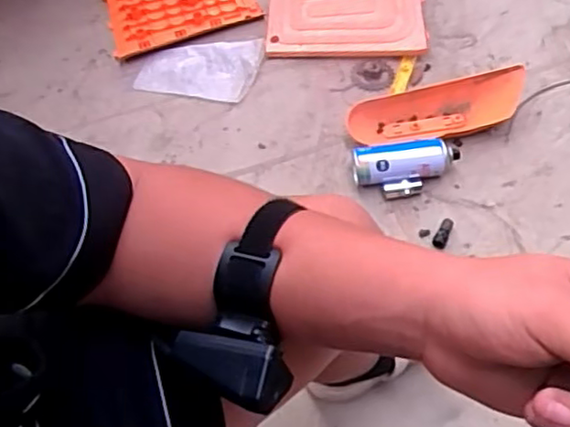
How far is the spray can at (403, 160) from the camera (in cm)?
108.1
